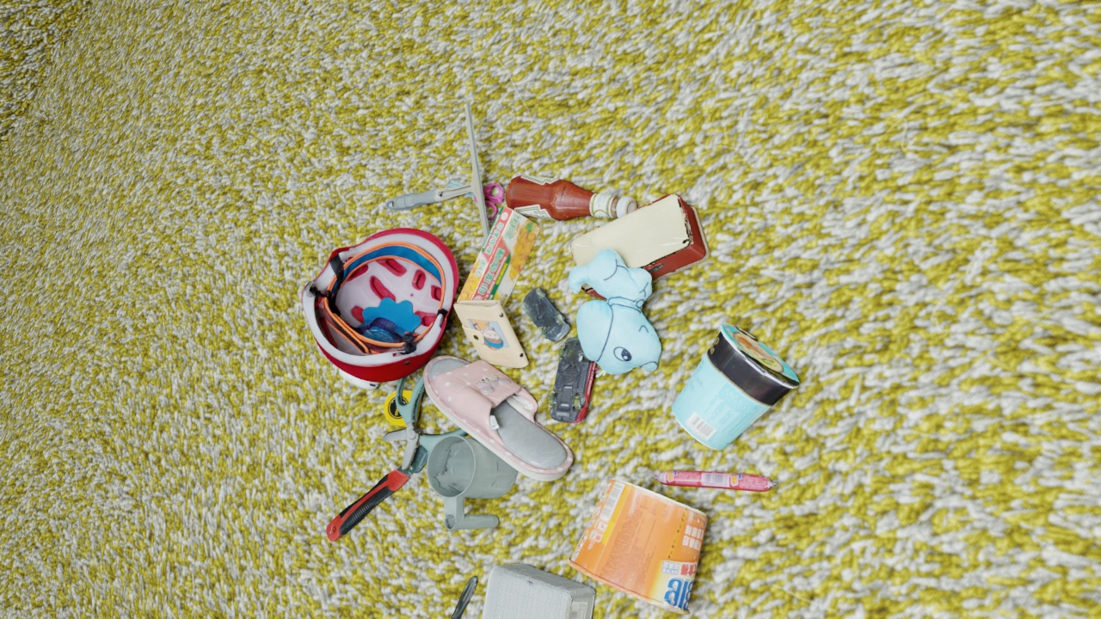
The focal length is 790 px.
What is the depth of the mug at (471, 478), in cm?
108.1
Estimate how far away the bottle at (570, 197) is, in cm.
113.1
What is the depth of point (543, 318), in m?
1.105
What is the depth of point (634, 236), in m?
1.001
